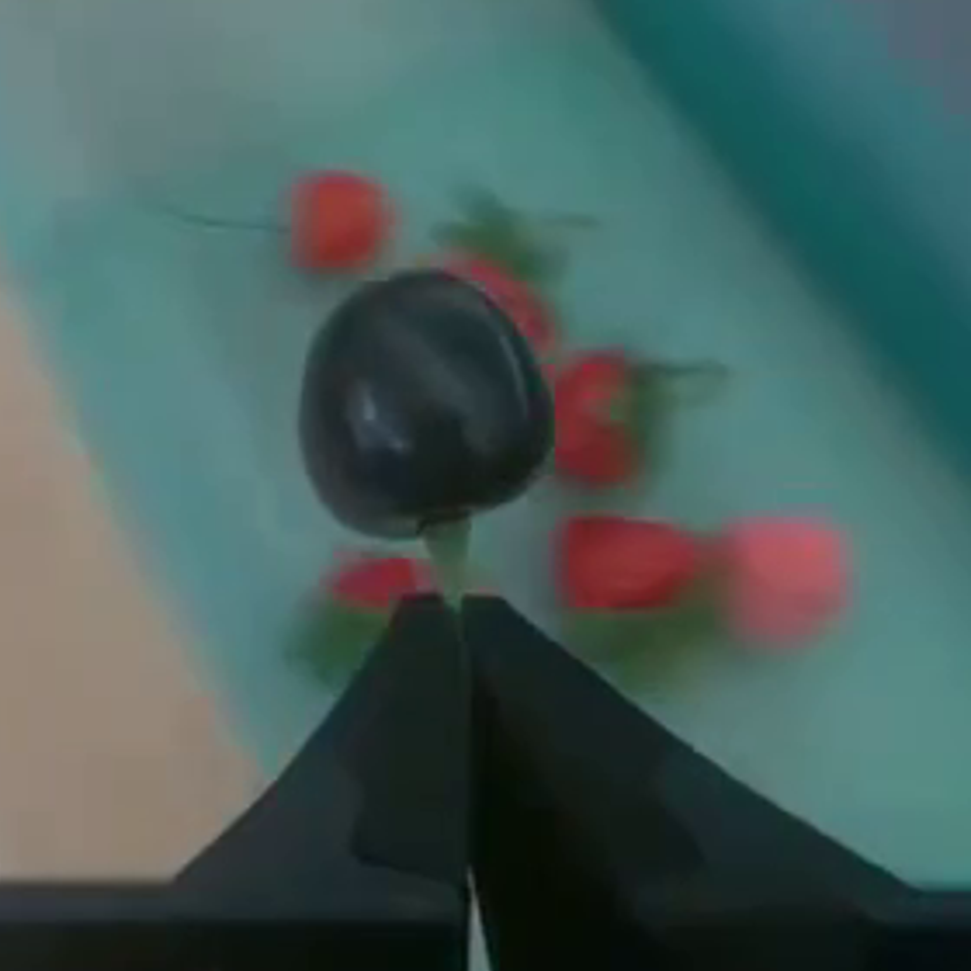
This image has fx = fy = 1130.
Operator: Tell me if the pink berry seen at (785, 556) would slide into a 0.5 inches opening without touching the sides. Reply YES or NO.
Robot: NO
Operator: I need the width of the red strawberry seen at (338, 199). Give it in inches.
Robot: approx. 1.0 inches
